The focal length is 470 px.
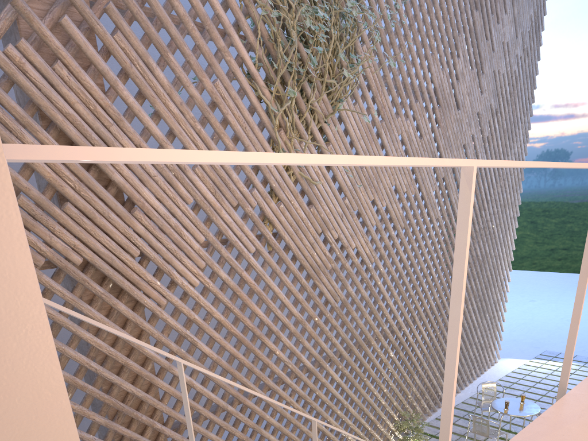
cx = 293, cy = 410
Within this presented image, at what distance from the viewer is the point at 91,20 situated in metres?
1.44

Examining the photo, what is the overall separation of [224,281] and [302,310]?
0.65 metres

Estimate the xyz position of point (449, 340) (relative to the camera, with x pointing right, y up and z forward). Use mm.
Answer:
(230, 103, 698)

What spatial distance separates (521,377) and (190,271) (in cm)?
422

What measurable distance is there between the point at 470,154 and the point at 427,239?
0.88 metres

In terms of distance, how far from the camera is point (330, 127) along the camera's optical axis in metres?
2.38

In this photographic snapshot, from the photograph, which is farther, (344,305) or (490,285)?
(490,285)

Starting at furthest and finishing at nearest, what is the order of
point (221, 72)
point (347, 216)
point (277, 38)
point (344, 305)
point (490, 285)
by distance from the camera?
point (490, 285)
point (344, 305)
point (347, 216)
point (277, 38)
point (221, 72)

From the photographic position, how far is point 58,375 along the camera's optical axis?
0.22 m

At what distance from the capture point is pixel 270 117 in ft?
6.92

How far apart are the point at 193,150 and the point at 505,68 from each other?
4719mm

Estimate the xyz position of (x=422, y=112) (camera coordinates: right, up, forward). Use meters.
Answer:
(0.82, 1.91, 3.03)

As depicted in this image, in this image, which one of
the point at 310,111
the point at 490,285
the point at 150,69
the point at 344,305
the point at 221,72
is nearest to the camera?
the point at 150,69

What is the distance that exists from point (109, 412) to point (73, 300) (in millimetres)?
479

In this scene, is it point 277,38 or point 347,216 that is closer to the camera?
point 277,38

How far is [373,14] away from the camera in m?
2.26

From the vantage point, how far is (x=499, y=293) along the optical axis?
510cm

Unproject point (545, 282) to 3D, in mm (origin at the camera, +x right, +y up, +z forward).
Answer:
(5378, 2739, 10091)

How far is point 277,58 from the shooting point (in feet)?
6.63

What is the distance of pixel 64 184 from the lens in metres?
1.48

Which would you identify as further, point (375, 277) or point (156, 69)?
point (375, 277)

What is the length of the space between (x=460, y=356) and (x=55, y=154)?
4629mm

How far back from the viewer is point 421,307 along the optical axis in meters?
3.79
